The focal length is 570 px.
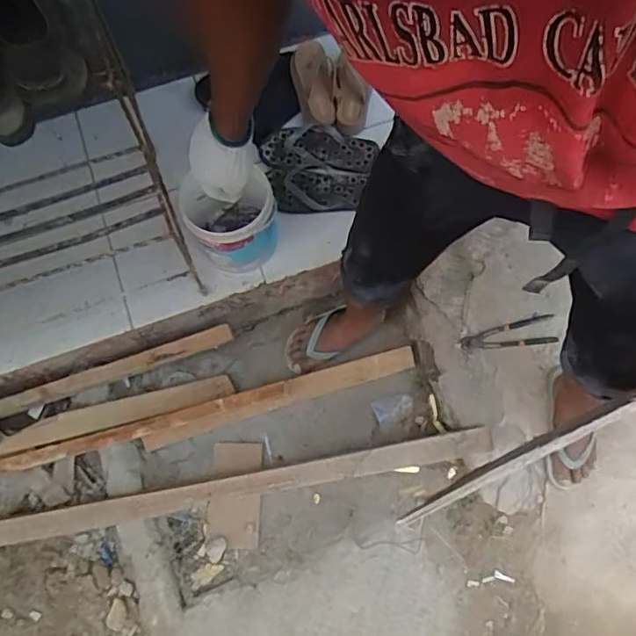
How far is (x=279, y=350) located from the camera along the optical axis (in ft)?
4.651

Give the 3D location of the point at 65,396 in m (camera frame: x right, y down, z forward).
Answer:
(-0.591, 0.184, 1.335)

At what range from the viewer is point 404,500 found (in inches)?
53.57

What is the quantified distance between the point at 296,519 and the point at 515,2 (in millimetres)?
1250

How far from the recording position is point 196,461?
4.435 feet

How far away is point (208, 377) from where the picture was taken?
4.575 ft

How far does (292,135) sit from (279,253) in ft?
0.953

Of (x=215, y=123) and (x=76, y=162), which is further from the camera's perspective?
(x=76, y=162)

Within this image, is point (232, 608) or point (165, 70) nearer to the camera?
point (232, 608)

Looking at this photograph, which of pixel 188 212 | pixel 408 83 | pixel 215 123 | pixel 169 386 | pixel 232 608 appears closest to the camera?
pixel 408 83

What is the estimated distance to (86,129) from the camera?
4.512ft

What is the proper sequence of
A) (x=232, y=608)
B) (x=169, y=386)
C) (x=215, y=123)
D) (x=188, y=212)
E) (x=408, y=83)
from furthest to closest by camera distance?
1. (x=169, y=386)
2. (x=232, y=608)
3. (x=188, y=212)
4. (x=215, y=123)
5. (x=408, y=83)

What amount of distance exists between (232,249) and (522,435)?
780 mm

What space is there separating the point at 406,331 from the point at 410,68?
113.3 centimetres

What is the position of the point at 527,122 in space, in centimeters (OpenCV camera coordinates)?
(12.5, -11.6, 33.9)

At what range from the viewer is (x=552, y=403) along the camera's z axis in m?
1.318

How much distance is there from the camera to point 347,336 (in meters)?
1.368

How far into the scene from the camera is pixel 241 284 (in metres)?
1.256

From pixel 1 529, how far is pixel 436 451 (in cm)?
98.1

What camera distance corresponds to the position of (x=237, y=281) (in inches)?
49.36

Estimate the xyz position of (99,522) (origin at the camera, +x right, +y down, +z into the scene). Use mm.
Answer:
(-494, 462, 1291)

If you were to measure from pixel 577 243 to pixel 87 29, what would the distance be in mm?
849
